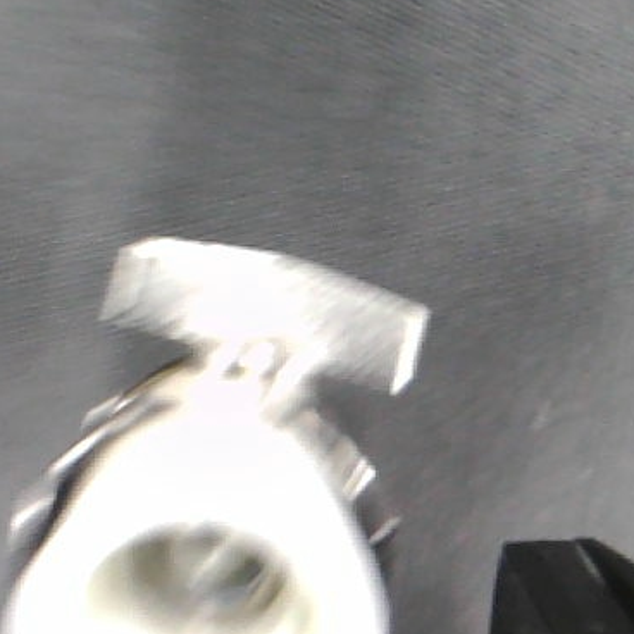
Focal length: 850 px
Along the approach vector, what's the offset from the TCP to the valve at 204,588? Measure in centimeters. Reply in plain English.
Estimated 5.3 centimetres.
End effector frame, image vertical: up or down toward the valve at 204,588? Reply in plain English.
Direction: down.
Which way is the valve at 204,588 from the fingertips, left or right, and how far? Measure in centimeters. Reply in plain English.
0.1 centimetres right.
